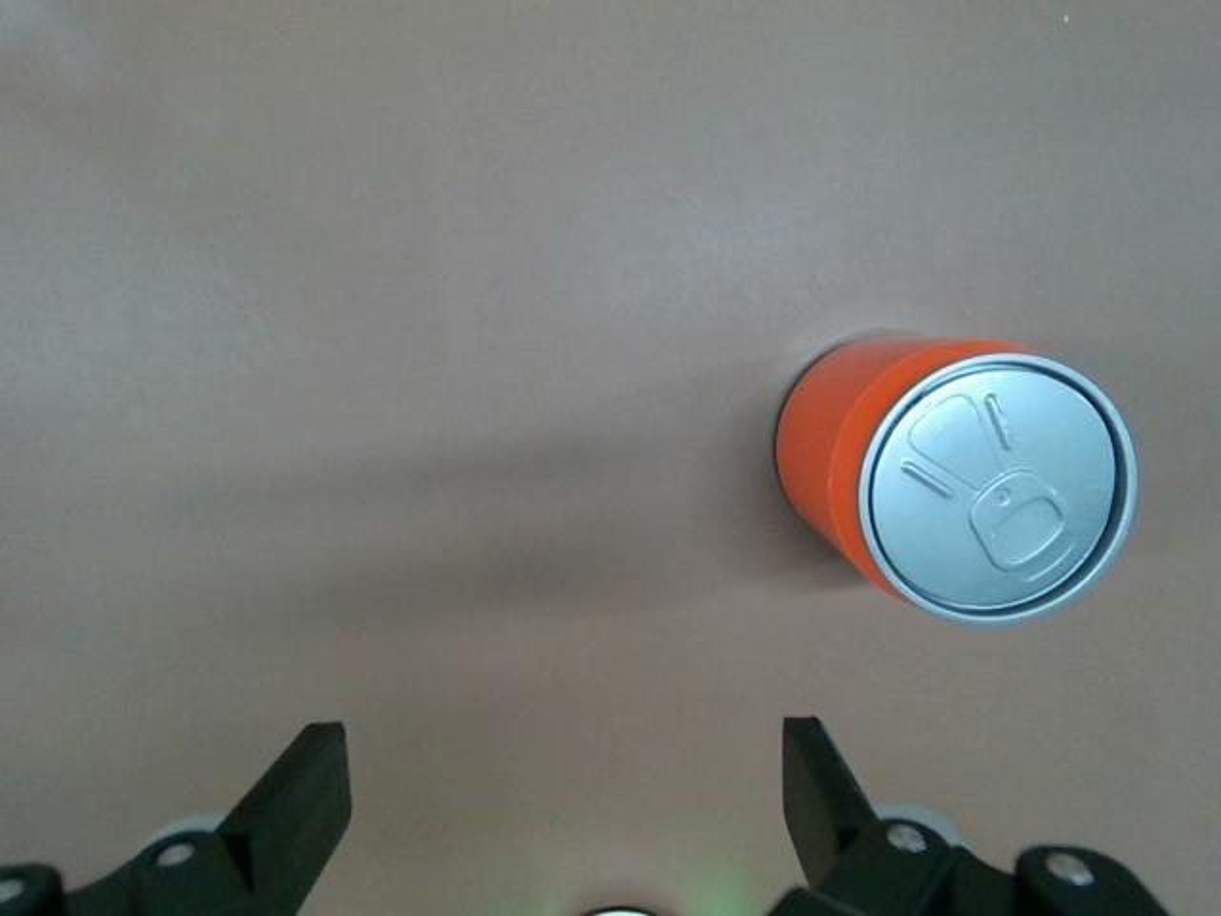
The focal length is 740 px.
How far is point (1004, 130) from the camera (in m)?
0.584
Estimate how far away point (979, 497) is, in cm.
43.6
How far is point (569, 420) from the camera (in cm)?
63.6
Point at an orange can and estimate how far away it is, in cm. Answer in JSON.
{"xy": [964, 466], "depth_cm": 43.4}
